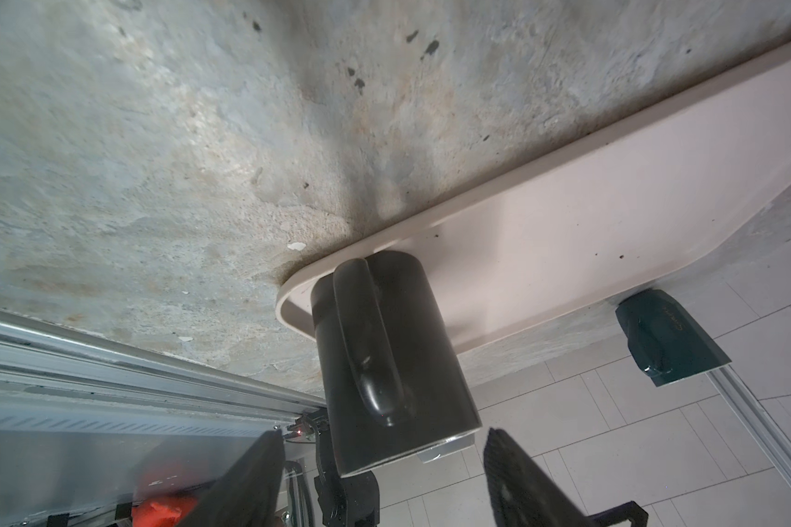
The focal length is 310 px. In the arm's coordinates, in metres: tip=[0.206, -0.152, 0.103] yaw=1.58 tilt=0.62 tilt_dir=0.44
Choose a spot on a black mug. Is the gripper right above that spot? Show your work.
Black mug: pixel (383, 396)
Spot straight below the gripper: (355, 335)
Error right in the picture ~ 0.005 m
Error up in the picture ~ -0.011 m
Picture right, in the arm's axes = (cos(yaw), sin(yaw)) = (cos(1.58), sin(1.58)) = (-0.009, 1.000)
Picture up, in the arm's axes = (-sin(yaw), cos(yaw)) = (-1.000, -0.009)
Move = error right * picture right + error up * picture up = 0.005 * (-0.009, 1.000) + (-0.011) * (-1.000, -0.009) = (0.011, 0.005) m
Target = tip + move = (0.206, -0.152) + (0.011, 0.005) = (0.217, -0.147) m
Distance to move = sqrt(0.011**2 + 0.005**2) = 0.012 m
Lined up (within 0.02 m)? 0.012 < 0.02, so yes
